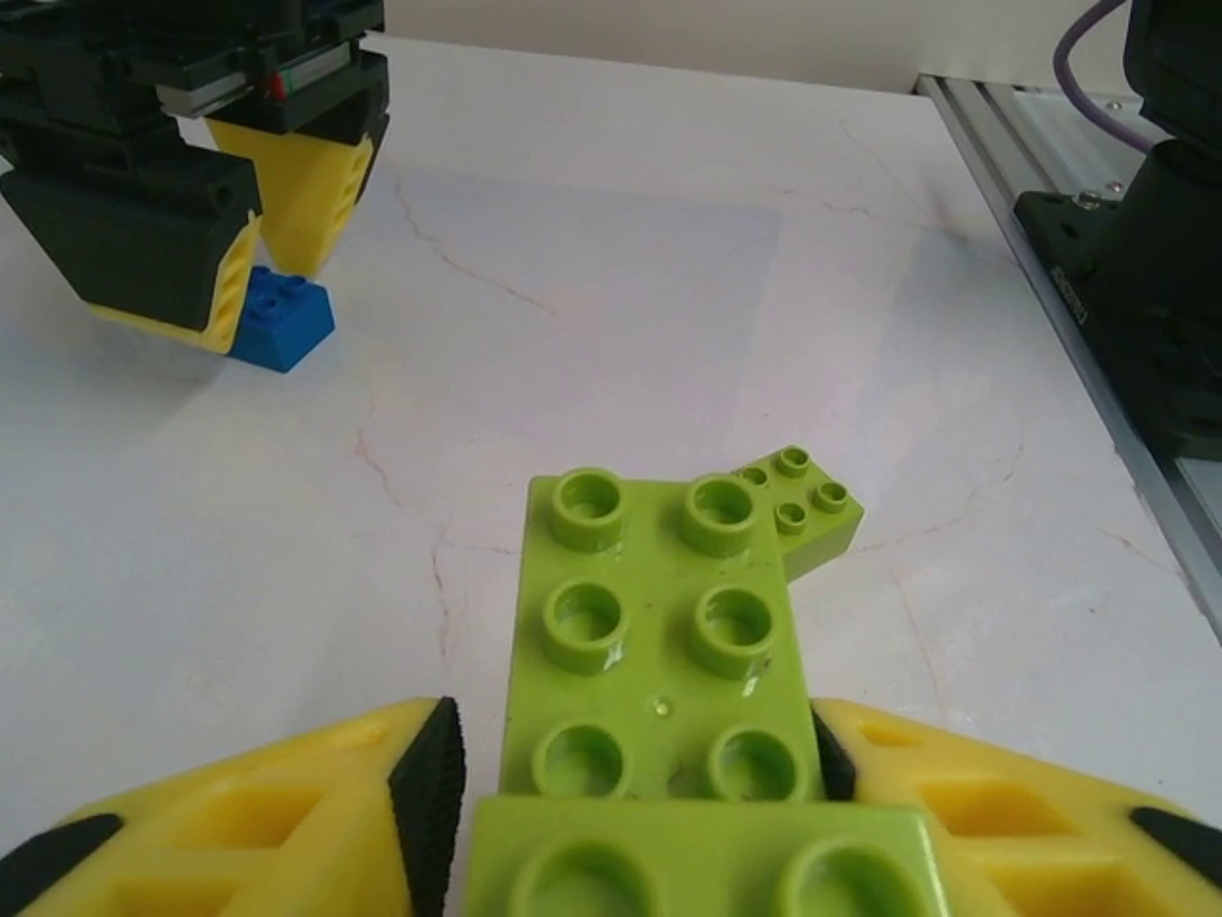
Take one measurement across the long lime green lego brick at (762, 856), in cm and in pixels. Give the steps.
Physical span ≈ 3.5 cm
Endpoints: (474, 856), (932, 856)
Span in the image = 932 - 474 = 458 px
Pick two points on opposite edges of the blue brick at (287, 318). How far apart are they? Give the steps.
Physical span ≈ 3.6 cm
Endpoints: (274, 369), (299, 278)
Span in the image = √((299 - 274)² + (369 - 278)²) = 94 px
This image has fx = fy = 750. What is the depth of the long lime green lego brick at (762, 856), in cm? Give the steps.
Distance from the camera = focal length × physical span / span in the image = 750 × 3.5 / 458 = 5.7 cm
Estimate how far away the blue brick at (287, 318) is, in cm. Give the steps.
Distance from the camera = focal length × physical span / span in the image = 750 × 3.6 / 94 = 28.7 cm
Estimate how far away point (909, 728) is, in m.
0.08
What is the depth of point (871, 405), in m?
0.28
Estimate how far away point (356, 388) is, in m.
0.27
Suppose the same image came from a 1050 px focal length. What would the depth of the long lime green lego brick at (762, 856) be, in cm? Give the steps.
Distance from the camera = focal length × physical span / span in the image = 1050 × 3.5 / 458 = 8.0 cm
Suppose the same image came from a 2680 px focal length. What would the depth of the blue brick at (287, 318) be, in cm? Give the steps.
Distance from the camera = focal length × physical span / span in the image = 2680 × 3.6 / 94 = 102.6 cm
